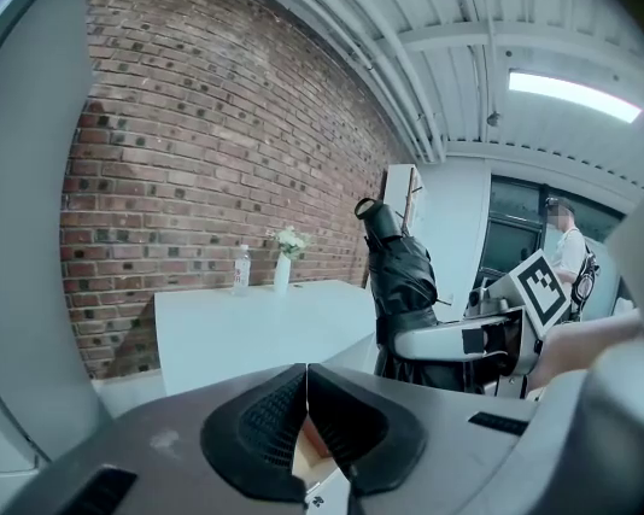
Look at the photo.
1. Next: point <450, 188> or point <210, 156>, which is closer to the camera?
Point <210, 156>.
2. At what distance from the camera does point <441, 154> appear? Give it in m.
About 2.19 m.
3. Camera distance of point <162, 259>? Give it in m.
About 0.55 m.
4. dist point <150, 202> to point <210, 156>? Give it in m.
About 0.30 m.
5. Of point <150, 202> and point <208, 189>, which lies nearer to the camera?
Point <150, 202>.
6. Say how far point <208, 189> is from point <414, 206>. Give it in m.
About 1.82 m.
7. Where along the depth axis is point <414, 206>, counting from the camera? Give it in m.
About 1.78 m.
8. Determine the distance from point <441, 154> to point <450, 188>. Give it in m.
About 0.51 m.
